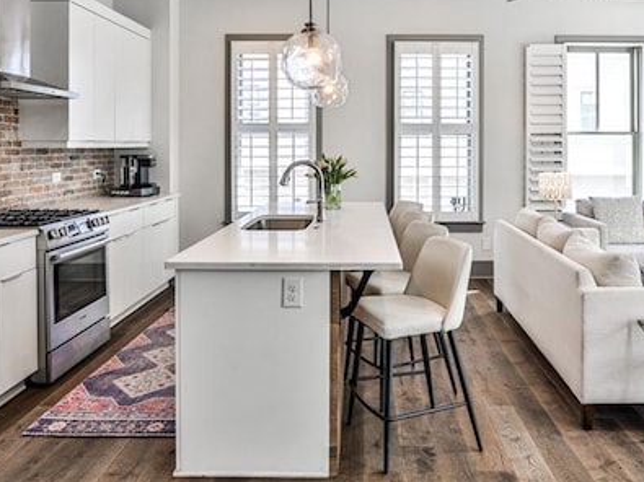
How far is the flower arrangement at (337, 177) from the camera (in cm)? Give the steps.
Edges: (325, 153), (336, 208)
Physical span ≈ 40.9 cm
Span in pixels = √((336 − 325)² + (208 − 153)²) = 56 px
Focal length ≈ 610 px
Depth = focal length × physical span ÷ span in pixels = 610 × 40.9 ÷ 56 = 445.5 cm
